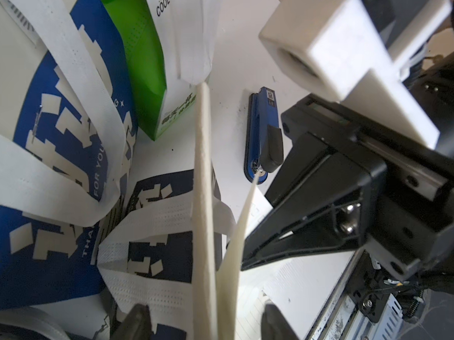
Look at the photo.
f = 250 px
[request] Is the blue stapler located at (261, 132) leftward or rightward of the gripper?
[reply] Pretty sure it's right.
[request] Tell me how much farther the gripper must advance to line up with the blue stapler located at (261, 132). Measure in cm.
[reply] The blue stapler located at (261, 132): 32.3 cm.
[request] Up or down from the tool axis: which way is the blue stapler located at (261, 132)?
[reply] Move down.
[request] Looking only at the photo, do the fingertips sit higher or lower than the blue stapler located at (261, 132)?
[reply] In the photo, the fingertips appear lower than the blue stapler located at (261, 132).
